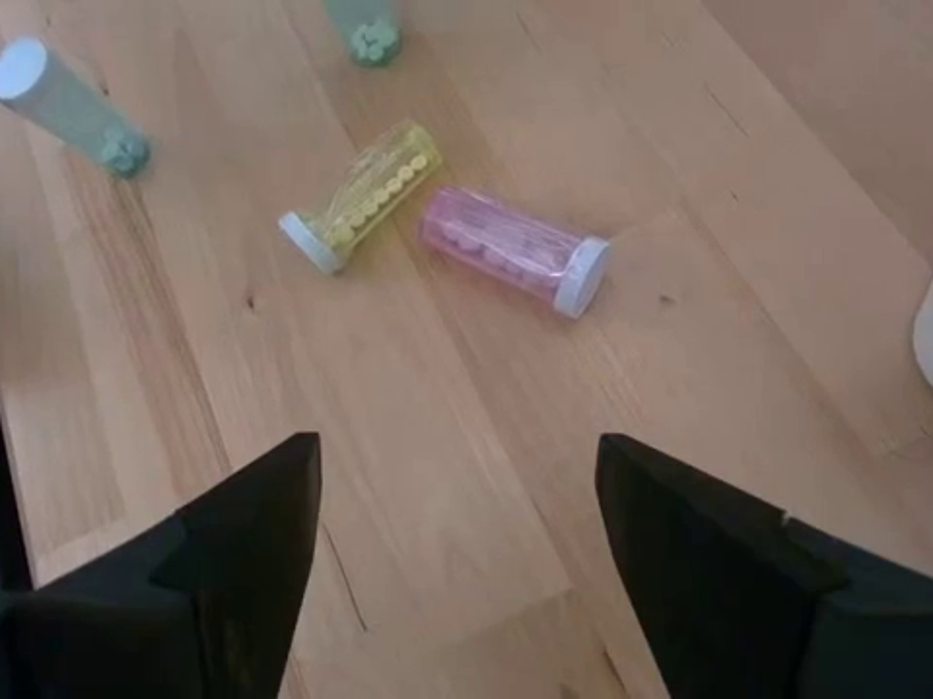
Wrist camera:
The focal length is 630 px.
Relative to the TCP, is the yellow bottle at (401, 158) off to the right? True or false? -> False.
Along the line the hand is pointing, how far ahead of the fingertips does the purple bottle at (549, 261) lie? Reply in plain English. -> 0.105 m ahead.
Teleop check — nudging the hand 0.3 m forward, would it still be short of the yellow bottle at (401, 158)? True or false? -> False.
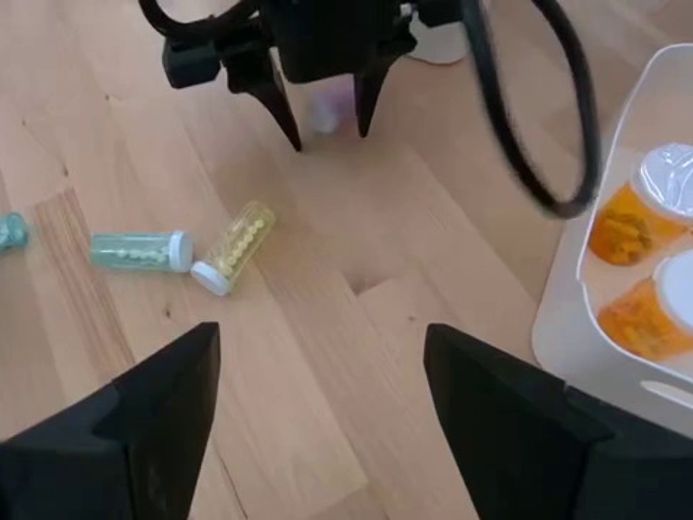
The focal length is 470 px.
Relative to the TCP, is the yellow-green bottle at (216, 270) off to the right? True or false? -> False.
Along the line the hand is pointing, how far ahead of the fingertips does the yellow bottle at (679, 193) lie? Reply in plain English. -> 0.140 m ahead.
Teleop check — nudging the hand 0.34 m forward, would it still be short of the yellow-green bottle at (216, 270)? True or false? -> False.
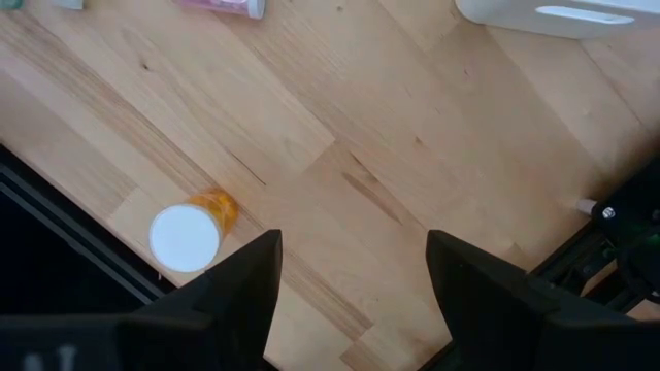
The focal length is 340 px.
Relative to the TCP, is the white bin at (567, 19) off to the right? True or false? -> True.
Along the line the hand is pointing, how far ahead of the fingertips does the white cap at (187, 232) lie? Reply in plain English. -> 0.093 m ahead.
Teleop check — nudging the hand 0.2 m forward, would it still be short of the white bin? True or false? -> False.
